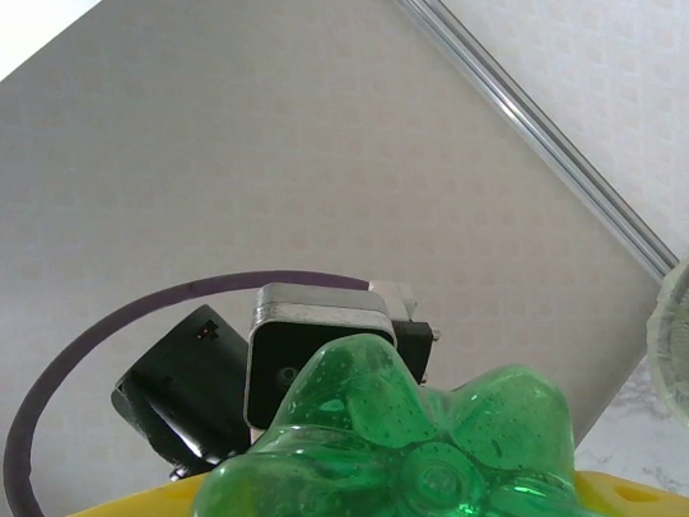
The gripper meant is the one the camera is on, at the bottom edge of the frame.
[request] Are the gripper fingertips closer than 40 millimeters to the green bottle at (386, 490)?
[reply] yes
